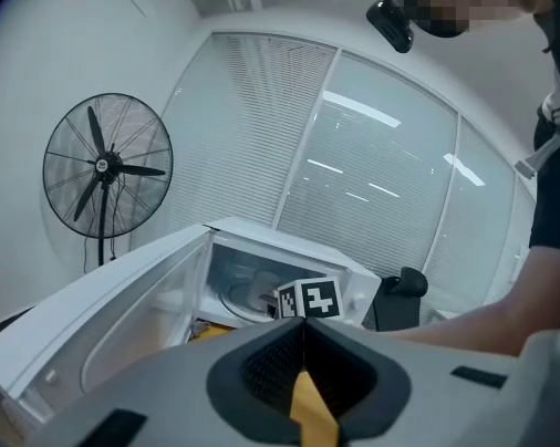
<question>How far away from the viewer does the microwave @ [266, 253] sit? Give it in inches. No need to be exact. Digits only.</question>
<answer>14</answer>
<question>Tell which is farther away: the spot at pixel [401, 115] or the spot at pixel [230, 266].</question>
<answer>spot at pixel [401, 115]</answer>
<question>What's the distance from my viewpoint to the spot at pixel [370, 92]? Give it in inches. No need to be exact. Digits only.</question>
<answer>35</answer>
